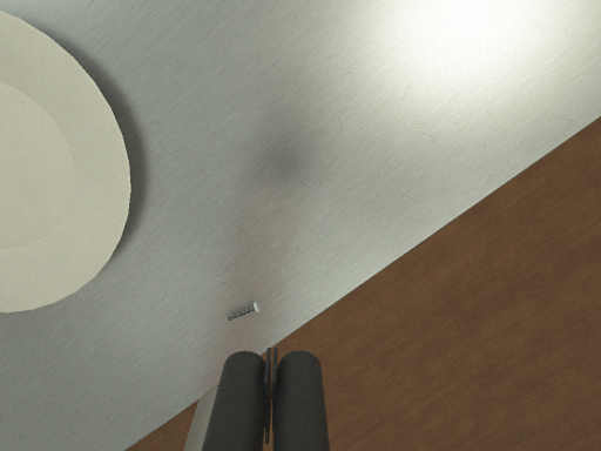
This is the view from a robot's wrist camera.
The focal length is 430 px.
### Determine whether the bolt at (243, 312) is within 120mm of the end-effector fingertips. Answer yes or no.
No

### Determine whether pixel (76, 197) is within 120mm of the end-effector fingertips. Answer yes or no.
No

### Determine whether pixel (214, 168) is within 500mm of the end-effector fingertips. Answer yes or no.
Yes

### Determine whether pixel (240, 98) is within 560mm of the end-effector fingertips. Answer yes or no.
Yes

